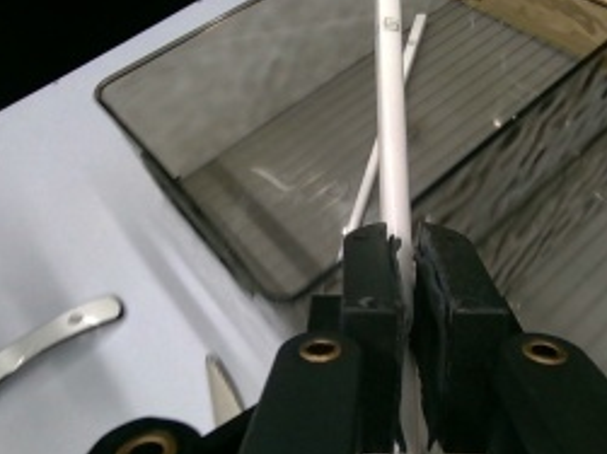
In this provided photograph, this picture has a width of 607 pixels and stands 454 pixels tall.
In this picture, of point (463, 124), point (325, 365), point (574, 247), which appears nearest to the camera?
point (325, 365)

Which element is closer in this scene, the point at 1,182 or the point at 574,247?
the point at 574,247

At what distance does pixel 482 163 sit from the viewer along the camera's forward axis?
0.192m

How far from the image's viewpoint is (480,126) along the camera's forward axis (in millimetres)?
291

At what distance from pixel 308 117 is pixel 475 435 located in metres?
0.270

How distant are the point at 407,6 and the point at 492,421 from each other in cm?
32.2

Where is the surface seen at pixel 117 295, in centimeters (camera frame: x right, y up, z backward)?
(-9.4, -3.5, -27.8)

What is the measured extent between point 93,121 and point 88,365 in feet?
0.573

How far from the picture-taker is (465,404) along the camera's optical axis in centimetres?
7.2

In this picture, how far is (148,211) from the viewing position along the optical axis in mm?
306

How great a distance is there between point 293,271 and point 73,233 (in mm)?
134

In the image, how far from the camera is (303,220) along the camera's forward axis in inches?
10.98

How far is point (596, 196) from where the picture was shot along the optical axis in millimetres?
245

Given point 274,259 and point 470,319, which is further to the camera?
point 274,259

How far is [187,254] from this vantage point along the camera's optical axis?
0.926 ft

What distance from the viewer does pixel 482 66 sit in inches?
12.55

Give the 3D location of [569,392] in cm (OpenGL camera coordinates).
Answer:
(3.1, -1.9, -5.8)

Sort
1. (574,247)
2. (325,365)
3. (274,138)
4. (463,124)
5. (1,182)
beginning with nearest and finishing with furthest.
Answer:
1. (325,365)
2. (574,247)
3. (463,124)
4. (274,138)
5. (1,182)

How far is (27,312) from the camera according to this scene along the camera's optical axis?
28.3 cm

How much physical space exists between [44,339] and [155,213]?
8.4 cm

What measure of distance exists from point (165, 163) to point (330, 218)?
0.327 feet

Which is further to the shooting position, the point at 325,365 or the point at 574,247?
the point at 574,247

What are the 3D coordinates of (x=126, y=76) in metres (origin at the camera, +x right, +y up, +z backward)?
(-0.083, 0.072, -0.256)
